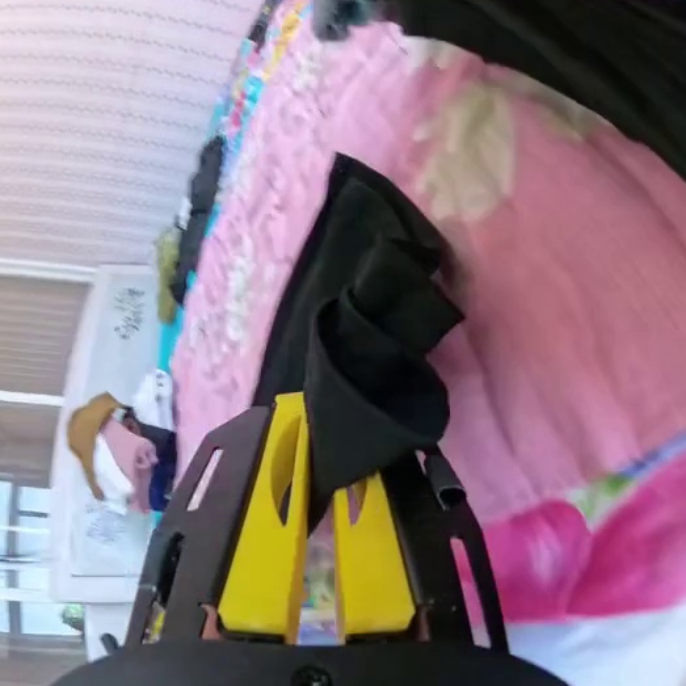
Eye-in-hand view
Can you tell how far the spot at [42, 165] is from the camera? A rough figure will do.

137 centimeters

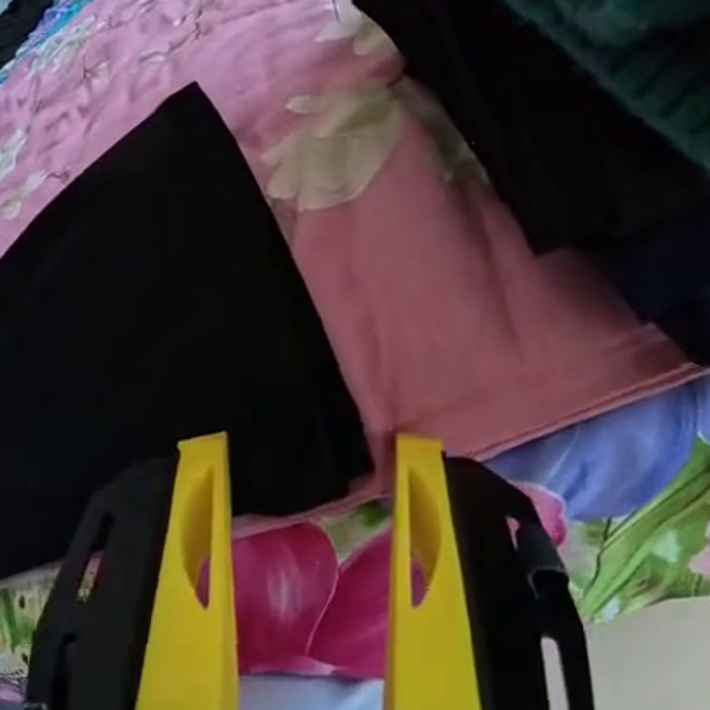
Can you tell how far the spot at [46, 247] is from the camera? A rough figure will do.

26 centimeters

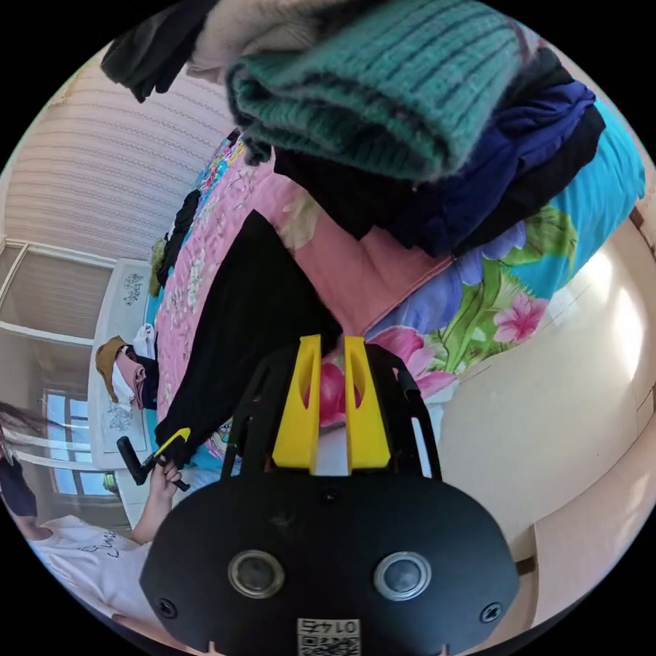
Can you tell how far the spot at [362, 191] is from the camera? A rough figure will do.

10 centimeters

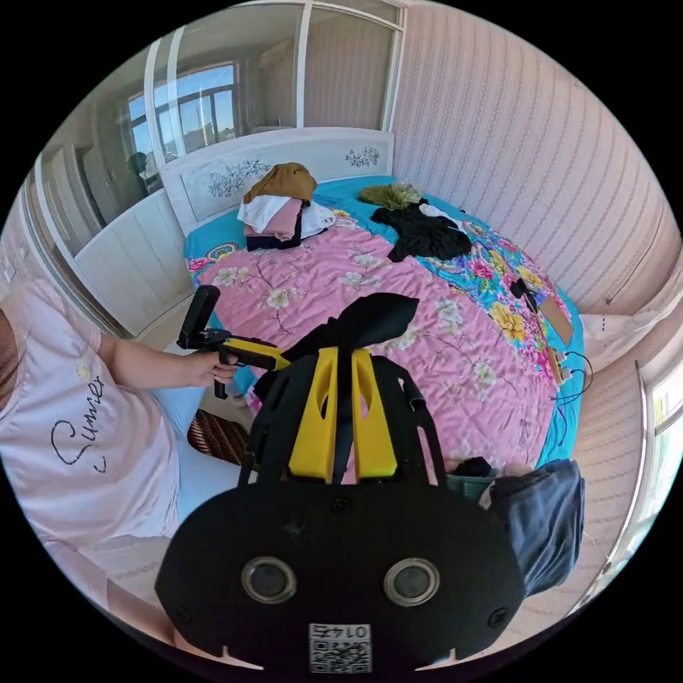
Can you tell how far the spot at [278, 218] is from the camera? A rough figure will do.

67 centimeters

